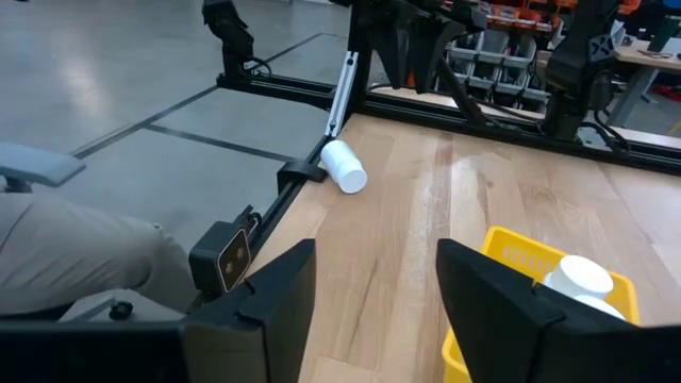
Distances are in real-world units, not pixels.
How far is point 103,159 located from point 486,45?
225.4cm

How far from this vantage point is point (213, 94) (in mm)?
2794

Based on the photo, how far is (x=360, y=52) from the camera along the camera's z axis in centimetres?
57.5

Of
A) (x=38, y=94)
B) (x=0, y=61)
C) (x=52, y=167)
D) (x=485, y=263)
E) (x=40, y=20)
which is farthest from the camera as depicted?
(x=40, y=20)

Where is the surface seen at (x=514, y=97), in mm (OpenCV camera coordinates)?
(1004, -555, 1994)

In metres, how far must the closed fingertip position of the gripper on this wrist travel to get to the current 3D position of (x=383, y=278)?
0.231

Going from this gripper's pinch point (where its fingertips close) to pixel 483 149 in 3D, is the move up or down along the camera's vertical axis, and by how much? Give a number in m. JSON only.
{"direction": "up", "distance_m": 0.090}

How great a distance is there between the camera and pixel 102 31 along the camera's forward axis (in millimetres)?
3984

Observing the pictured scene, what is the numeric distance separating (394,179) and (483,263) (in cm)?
38.7

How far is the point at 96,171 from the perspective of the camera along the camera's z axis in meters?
1.829

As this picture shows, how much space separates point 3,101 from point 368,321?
324.7cm

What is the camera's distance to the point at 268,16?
16.589ft

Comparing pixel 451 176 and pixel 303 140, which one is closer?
pixel 451 176

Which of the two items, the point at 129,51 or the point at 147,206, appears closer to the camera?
the point at 147,206

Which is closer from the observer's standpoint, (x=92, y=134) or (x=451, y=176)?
(x=451, y=176)

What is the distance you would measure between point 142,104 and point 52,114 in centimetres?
54.0

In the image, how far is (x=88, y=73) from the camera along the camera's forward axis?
2918 mm

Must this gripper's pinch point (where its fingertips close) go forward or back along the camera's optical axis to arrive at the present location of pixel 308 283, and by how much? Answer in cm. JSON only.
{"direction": "back", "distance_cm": 2.0}

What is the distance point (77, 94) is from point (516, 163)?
10.347 ft

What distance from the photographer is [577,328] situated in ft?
0.179

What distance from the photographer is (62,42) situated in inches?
140.25

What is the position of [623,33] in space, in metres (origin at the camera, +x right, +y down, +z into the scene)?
(1.387, -0.786, 1.685)

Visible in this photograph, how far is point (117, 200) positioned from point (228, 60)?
1354mm

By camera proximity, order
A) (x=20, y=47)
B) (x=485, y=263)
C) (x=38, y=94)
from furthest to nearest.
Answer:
(x=20, y=47) > (x=38, y=94) > (x=485, y=263)

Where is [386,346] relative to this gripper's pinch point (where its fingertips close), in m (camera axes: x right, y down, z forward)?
(0.025, 0.104, 0.164)

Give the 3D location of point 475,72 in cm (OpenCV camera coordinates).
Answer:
(78.4, -70.6, 201.9)

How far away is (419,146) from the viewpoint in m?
0.553
